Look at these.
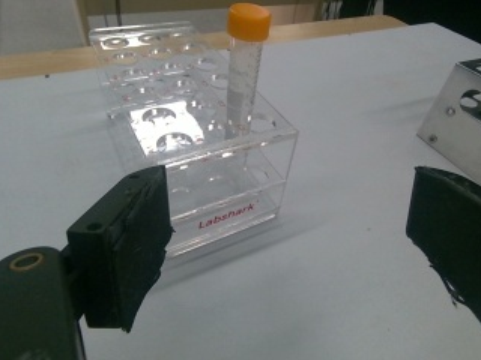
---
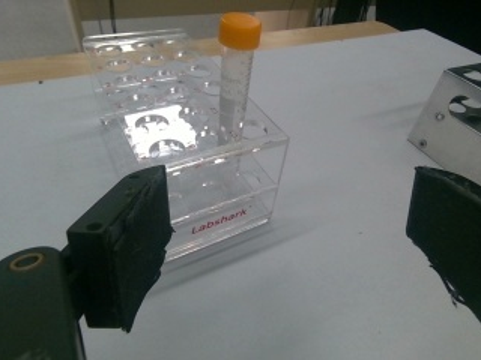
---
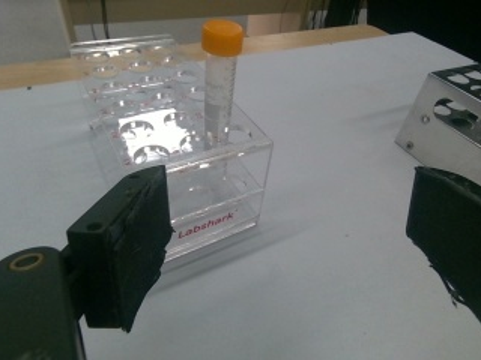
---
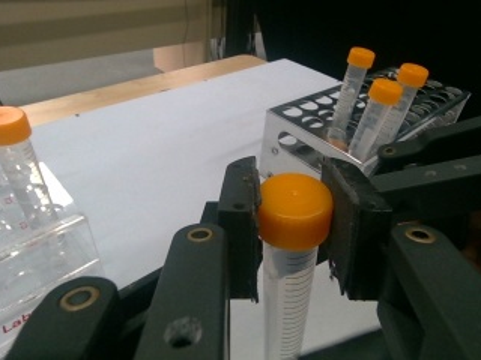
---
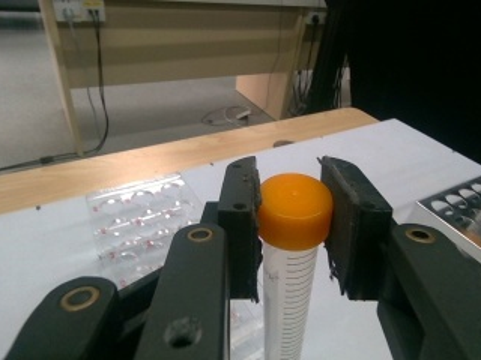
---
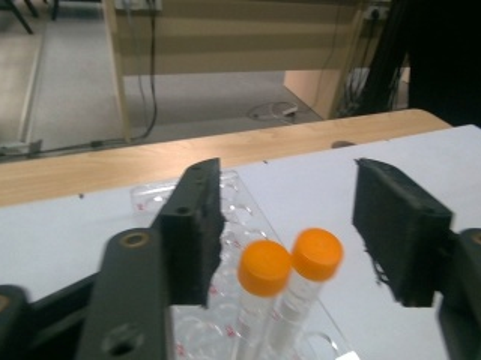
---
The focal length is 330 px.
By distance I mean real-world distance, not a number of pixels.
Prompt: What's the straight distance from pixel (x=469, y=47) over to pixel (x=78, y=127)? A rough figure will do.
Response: 171 centimeters.

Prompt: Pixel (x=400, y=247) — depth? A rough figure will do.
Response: 7 centimeters.

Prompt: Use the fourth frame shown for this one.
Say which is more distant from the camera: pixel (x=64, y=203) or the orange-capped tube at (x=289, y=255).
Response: Pixel (x=64, y=203).

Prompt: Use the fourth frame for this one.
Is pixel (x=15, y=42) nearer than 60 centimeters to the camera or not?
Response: Nope.

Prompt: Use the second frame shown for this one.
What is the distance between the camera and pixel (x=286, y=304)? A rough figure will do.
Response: 18 centimeters.

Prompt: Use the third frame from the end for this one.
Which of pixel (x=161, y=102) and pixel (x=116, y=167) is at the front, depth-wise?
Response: Pixel (x=116, y=167).

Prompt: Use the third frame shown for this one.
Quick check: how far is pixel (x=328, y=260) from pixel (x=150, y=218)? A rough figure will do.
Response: 15 centimeters.

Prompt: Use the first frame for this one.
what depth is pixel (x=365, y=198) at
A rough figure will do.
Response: 24 centimeters.

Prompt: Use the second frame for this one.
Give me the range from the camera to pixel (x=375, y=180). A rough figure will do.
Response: 26 centimeters.

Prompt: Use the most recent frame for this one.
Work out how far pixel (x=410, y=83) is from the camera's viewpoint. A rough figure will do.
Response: 137 centimeters.

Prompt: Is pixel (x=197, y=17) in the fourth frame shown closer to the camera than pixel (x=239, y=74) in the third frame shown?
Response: Nope.

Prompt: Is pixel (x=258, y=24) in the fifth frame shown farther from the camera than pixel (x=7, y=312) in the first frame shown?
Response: Yep.

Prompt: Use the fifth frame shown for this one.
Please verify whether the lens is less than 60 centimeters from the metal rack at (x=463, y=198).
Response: Yep.

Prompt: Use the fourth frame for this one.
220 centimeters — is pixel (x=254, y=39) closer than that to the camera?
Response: Yep.

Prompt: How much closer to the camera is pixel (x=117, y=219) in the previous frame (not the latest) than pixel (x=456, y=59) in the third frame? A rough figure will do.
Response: 16 centimeters.

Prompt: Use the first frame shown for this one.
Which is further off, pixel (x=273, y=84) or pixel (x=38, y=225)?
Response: Pixel (x=273, y=84).

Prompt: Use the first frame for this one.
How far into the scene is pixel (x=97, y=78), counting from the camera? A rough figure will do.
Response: 33 centimeters.

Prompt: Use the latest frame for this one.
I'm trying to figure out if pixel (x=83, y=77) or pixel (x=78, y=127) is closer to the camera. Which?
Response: Pixel (x=78, y=127).

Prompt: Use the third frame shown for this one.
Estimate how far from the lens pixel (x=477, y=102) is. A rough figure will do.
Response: 24 centimeters.

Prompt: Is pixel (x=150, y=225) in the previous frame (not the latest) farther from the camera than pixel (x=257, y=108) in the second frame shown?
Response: Yep.

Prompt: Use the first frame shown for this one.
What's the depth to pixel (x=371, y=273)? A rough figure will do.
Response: 19 centimeters.

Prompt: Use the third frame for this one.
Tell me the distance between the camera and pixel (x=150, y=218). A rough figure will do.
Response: 8 centimeters.

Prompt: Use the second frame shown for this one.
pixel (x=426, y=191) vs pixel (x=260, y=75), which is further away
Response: Pixel (x=260, y=75).

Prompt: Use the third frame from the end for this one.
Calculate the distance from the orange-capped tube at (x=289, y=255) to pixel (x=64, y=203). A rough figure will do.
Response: 15 centimeters.

